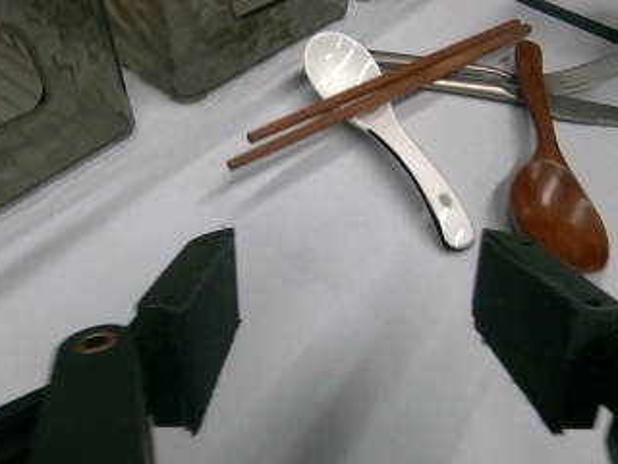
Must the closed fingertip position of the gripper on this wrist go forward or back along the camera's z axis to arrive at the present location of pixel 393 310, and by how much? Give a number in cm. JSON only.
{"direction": "forward", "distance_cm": 4.0}

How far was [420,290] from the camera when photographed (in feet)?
0.522

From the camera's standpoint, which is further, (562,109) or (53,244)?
(562,109)

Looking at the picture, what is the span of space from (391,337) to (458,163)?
0.337 feet

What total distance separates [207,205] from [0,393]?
9.0 centimetres

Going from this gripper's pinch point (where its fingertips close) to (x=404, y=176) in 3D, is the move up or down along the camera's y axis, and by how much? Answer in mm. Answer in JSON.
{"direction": "up", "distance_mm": 33}

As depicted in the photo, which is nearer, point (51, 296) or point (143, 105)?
point (51, 296)

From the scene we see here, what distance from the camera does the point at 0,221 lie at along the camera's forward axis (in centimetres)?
15.9

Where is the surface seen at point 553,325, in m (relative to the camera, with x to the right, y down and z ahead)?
(0.042, 0.016, 0.070)

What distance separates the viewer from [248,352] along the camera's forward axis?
0.454ft

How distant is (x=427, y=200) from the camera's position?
17.3 centimetres

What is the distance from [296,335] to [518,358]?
7.9cm

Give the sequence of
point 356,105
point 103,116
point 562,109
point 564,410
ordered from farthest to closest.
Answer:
1. point 562,109
2. point 356,105
3. point 103,116
4. point 564,410

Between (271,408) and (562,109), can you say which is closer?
(271,408)

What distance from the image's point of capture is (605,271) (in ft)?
0.570

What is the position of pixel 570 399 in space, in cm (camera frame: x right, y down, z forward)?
(4.3, 2.8, 6.8)

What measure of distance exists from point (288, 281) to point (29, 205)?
0.105 metres

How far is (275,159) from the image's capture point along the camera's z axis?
194 millimetres

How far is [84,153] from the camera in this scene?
0.178m

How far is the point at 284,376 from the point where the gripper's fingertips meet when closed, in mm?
49

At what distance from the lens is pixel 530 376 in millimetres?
76

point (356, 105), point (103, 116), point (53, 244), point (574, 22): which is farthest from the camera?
point (574, 22)

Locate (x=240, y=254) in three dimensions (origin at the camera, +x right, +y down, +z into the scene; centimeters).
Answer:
(-2.6, 0.8, 16.1)

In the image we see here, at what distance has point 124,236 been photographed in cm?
16.1

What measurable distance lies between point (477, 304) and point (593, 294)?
1.14 inches

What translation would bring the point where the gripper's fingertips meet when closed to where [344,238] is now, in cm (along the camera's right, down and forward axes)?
(0.2, -0.5, 5.8)

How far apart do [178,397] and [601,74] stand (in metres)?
0.296
